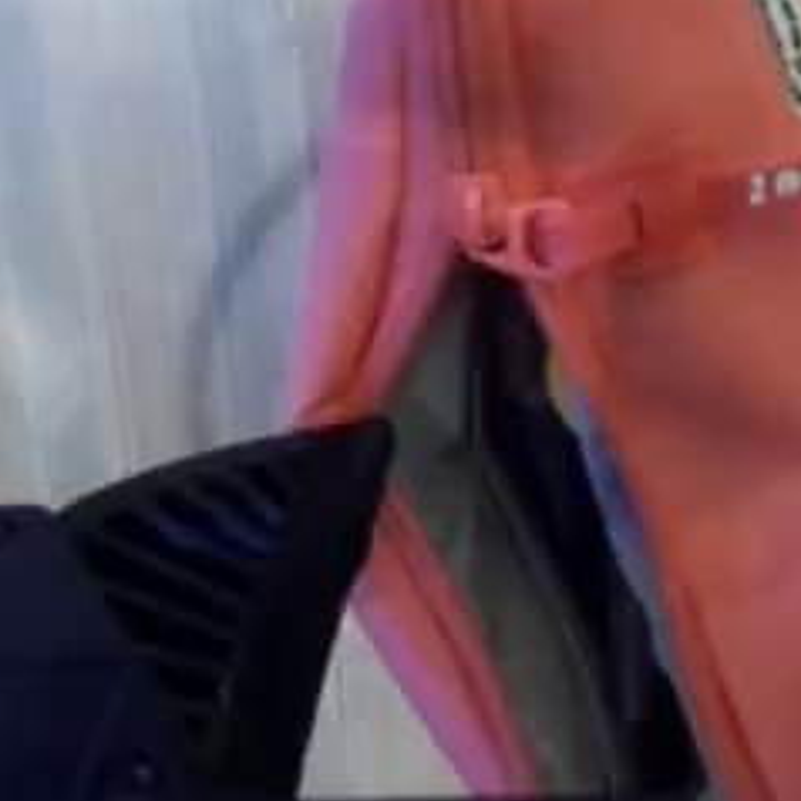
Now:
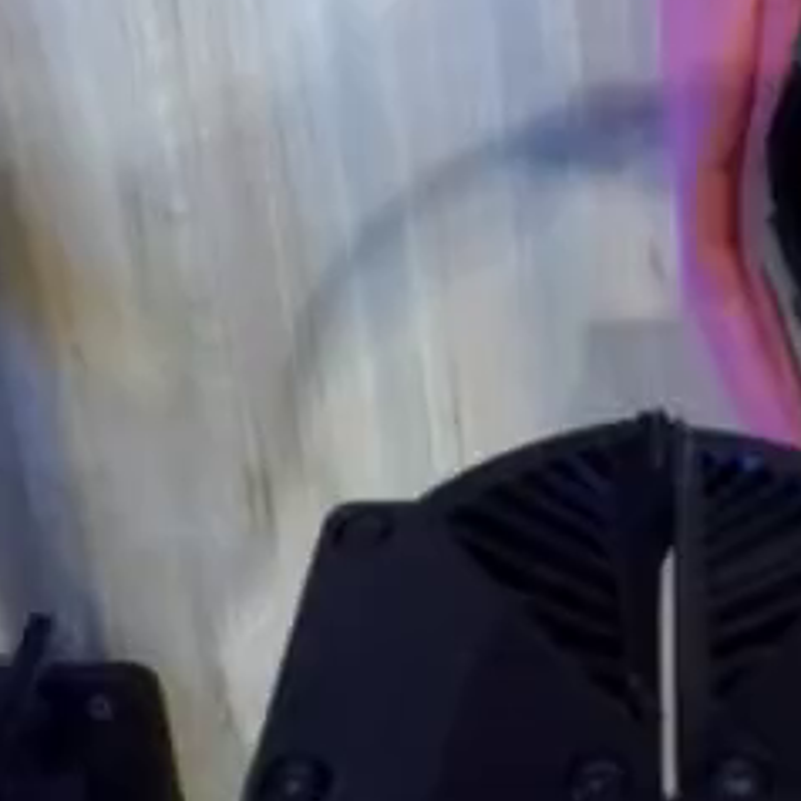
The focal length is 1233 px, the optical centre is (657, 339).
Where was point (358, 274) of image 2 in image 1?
[38, 423]
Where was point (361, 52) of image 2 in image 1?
[38, 158]
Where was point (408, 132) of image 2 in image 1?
[97, 260]
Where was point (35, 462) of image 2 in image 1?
out of view
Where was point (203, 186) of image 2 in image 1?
out of view
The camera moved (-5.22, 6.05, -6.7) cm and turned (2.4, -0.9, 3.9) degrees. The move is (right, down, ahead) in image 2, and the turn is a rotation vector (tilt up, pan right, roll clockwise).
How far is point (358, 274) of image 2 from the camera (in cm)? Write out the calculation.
Same point in image 1: (38, 423)
Lens distortion: small
With the camera's turn undone = (38, 423) rotated by (-2.4, 0.9, -3.9) degrees = (68, 515)
Parallax in x = 68 - 358 = -290 px
Pixels from centre = 68 - 657 = -589 px
Depth = (focal length × move right - pixels from centre × move ahead) / parallax = (1233 × (-5.22) - (-589) × (-6.7)) / (-290) = (-6436.26 - 3946.3) / (-290) = -10382.56 / (-290) = 35.8 cm
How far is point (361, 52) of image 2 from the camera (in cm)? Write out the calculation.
Same point in image 1: (38, 158)
Lens distortion: small
With the camera's turn undone = (38, 158) rotated by (-2.4, 0.9, -3.9) degrees = (56, 253)
Parallax in x = 56 - 361 = -305 px
Pixels from centre = 56 - 657 = -601 px
Depth = (focal length × move right - pixels from centre × move ahead) / parallax = (1233 × (-5.22) - (-601) × (-6.7)) / (-305) = (-6436.26 - 4026.7) / (-305) = -10462.96 / (-305) = 34.3 cm
